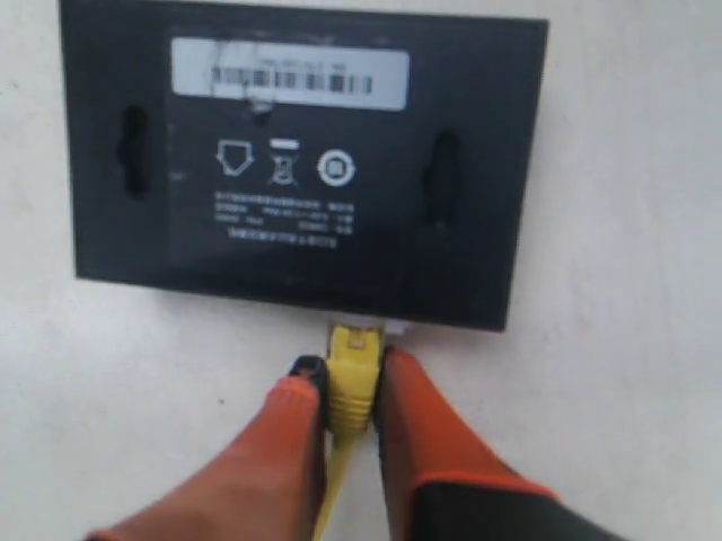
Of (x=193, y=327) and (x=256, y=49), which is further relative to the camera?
(x=193, y=327)

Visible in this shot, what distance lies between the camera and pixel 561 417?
0.13 m

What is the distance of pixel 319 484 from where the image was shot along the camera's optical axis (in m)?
0.10

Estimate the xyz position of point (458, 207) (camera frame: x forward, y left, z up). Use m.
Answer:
(0.095, -0.017, 0.007)

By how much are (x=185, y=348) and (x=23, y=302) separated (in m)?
0.04

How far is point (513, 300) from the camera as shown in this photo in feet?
0.40

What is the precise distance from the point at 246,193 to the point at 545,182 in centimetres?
6.1

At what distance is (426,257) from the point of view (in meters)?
0.10

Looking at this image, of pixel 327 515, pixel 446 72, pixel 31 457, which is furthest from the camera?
pixel 31 457

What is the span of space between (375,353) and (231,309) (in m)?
0.04

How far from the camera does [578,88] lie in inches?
4.36

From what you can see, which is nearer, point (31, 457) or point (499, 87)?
point (499, 87)

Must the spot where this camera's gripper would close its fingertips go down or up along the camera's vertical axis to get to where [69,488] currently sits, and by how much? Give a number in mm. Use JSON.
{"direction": "down", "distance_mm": 33}

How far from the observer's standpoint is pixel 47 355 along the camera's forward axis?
0.14m

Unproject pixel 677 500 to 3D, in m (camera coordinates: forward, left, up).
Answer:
(0.128, -0.073, -0.058)

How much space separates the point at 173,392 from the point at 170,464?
21 mm

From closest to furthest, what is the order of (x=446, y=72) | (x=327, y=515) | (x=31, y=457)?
(x=446, y=72) < (x=327, y=515) < (x=31, y=457)

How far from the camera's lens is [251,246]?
0.10 meters

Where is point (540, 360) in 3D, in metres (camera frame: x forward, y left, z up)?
(0.125, -0.041, -0.025)

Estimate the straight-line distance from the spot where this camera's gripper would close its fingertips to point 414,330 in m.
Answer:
0.02

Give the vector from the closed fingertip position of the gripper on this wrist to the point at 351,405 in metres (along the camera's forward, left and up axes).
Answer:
(-0.008, 0.001, 0.000)

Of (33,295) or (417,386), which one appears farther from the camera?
(33,295)

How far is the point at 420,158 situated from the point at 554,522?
0.06m

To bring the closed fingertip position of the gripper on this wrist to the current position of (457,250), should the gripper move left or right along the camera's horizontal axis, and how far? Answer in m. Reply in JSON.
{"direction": "right", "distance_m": 0.018}

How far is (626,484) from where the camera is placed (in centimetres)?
12.9

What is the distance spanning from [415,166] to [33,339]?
111 millimetres

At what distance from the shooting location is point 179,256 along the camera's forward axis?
0.343 feet
